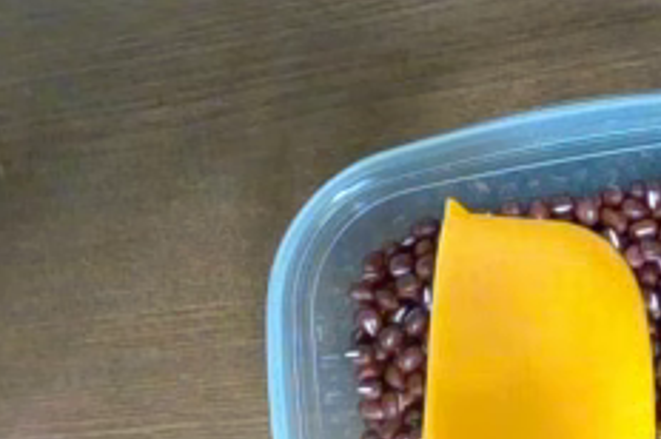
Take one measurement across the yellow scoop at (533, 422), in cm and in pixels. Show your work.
True size ≈ 2.9 cm
Edge pixels: (426, 417), (654, 428)
Apparent size = √((654 − 426)² + (428 − 417)²) = 228 px
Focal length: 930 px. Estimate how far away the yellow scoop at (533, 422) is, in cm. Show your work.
Distance = focal length × true size ÷ apparent size = 930 × 2.9 ÷ 228 = 11.8 cm
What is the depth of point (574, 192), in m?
0.25
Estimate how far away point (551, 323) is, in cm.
11.6
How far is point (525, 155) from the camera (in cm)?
23.2
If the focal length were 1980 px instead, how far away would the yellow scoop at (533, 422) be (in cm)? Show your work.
Distance = focal length × true size ÷ apparent size = 1980 × 2.9 ÷ 228 = 25.2 cm
